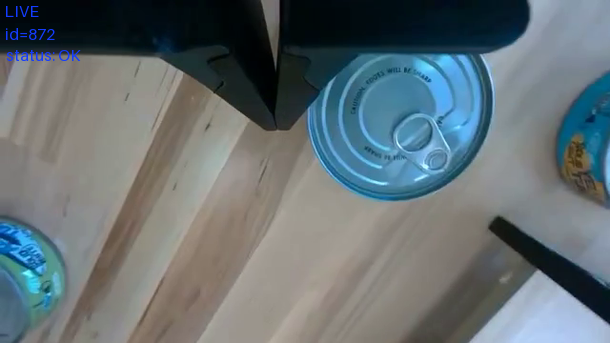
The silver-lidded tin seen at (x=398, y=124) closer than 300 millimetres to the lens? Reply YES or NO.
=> YES
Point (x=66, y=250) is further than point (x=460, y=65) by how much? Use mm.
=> It's 75 millimetres deeper.
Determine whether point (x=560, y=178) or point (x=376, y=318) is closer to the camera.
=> Point (x=560, y=178) is closest.
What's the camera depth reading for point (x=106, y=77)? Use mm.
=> About 176 millimetres.
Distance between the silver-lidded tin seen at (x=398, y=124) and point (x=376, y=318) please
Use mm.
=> They're about 143 millimetres apart.
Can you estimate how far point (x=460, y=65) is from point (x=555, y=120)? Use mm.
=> The distance is about 85 millimetres.
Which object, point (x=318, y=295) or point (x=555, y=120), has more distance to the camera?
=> Point (x=318, y=295) is the more distant one.
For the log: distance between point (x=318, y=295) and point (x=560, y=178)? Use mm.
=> Approximately 165 millimetres.
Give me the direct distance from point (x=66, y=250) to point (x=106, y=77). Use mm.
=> They're about 122 millimetres apart.
